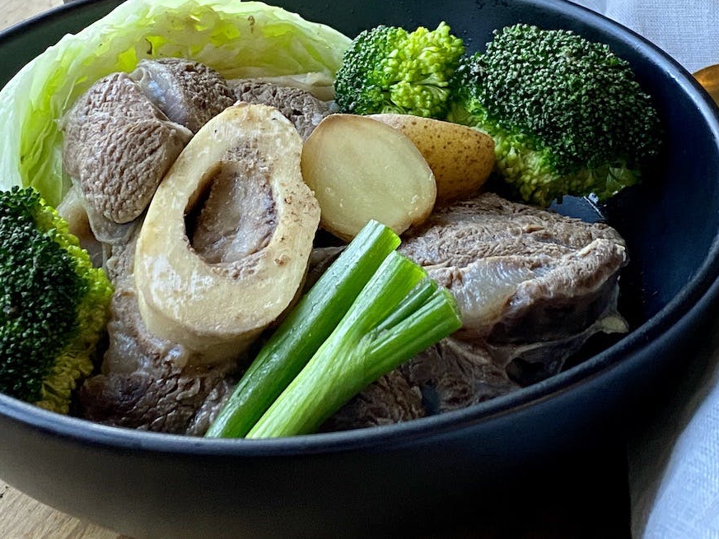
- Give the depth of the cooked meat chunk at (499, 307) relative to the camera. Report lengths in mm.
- Around 383 mm.
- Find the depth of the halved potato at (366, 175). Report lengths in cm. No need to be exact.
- Around 42 cm.
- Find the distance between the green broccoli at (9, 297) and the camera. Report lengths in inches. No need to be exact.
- Around 15 in.
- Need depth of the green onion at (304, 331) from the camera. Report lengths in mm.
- Around 375 mm.
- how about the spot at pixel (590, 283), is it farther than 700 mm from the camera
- Nope.
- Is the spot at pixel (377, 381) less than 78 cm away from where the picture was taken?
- Yep.
